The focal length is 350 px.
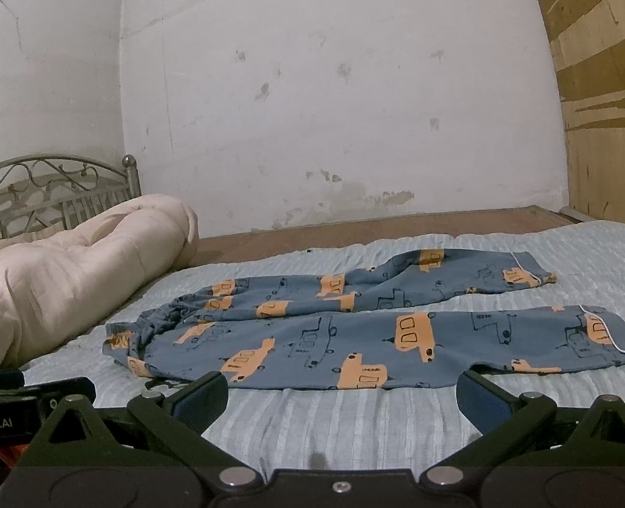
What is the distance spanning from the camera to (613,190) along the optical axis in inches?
32.76

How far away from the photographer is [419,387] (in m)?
0.236

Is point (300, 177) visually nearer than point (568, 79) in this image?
No

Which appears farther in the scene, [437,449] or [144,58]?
[144,58]

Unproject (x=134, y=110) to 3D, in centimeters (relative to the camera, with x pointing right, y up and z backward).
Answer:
(-107.1, 87.2, -179.4)

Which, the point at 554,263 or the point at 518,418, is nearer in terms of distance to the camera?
the point at 518,418

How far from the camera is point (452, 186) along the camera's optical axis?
143.7 centimetres

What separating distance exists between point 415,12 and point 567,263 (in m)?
1.380

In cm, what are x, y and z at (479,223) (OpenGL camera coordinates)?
(58.1, 11.6, -113.5)

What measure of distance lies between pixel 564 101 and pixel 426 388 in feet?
4.975

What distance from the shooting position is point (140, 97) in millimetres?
1763

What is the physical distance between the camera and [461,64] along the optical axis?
50.42 inches

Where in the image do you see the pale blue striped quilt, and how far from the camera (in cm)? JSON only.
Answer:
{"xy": [338, 426], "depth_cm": 20.7}

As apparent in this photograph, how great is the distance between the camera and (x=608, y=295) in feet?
1.081

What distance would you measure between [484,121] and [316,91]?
757 millimetres

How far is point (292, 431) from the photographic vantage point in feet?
0.694

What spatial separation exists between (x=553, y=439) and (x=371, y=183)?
153.7 cm

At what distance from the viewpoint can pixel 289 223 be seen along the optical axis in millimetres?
1710
